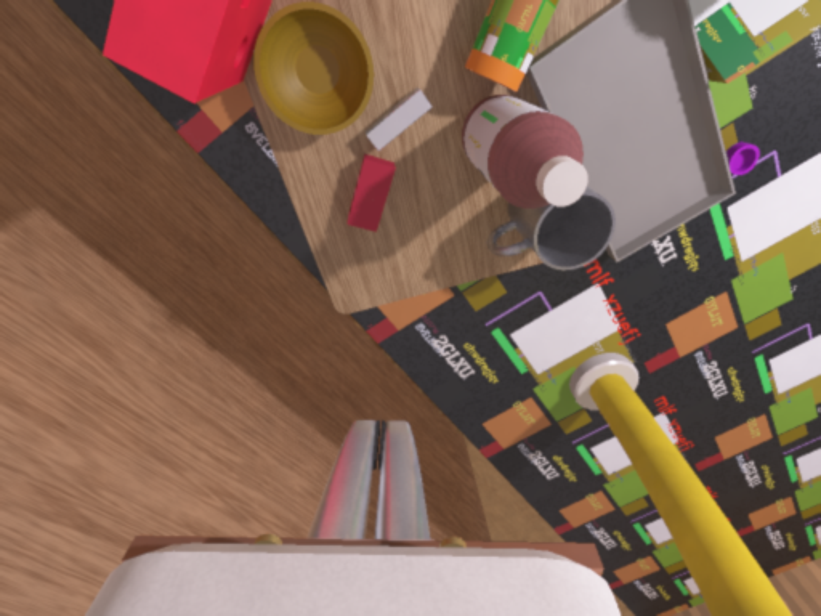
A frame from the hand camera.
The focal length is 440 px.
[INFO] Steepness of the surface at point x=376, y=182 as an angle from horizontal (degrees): 0
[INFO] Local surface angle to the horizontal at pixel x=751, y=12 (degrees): 34
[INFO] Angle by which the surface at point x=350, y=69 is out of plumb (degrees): 52
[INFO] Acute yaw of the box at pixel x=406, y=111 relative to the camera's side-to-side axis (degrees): 37
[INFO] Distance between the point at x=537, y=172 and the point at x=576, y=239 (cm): 18
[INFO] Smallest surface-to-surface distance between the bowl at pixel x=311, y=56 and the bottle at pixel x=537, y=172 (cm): 9
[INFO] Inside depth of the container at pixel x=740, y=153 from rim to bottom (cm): 1
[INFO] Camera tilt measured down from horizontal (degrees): 58
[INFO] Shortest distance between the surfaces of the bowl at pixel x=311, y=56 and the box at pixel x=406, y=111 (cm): 2
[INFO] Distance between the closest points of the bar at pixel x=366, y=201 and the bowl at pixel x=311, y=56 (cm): 3
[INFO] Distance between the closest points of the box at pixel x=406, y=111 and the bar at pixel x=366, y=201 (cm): 1
